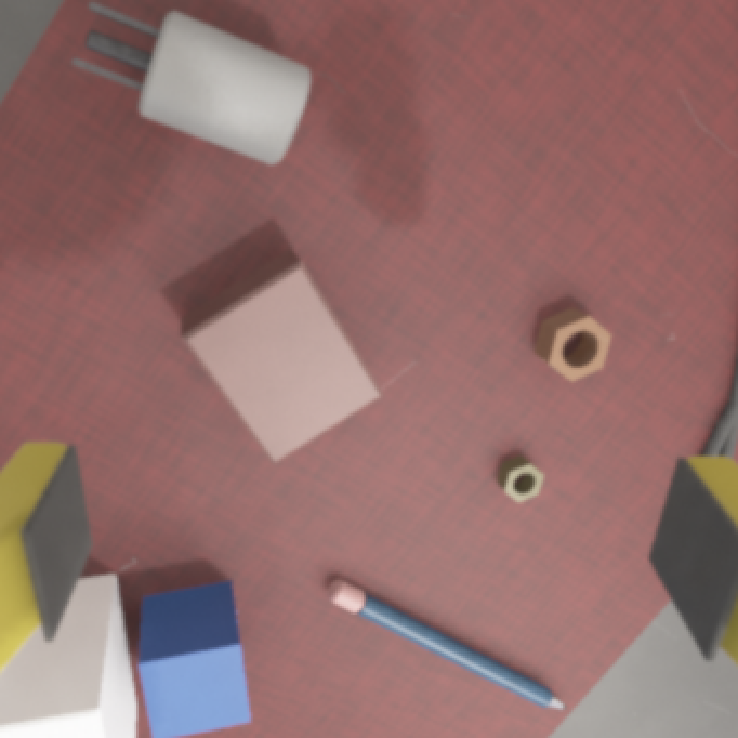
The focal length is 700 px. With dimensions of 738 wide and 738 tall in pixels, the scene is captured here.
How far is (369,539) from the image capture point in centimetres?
24.8

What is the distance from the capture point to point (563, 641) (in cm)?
28.9

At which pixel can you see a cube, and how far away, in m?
[191, 661], 0.210 m

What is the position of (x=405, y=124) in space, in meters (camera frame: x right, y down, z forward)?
(0.010, -0.071, 0.200)

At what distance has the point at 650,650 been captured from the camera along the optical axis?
304 mm

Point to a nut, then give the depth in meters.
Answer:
(583, 353), 0.239 meters

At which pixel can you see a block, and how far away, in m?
(280, 356), 0.193 m

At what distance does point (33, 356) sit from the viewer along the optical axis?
0.195m

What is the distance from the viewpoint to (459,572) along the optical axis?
26.4 cm

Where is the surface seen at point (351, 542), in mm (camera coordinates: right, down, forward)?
(-7, 60, 247)

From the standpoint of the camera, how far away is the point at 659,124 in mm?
221

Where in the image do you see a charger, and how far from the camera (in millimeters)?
(211, 83), 150 millimeters

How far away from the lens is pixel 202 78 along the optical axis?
149mm

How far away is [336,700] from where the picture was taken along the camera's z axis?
0.886 ft

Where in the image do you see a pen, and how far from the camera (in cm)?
(440, 643), 26.3 cm
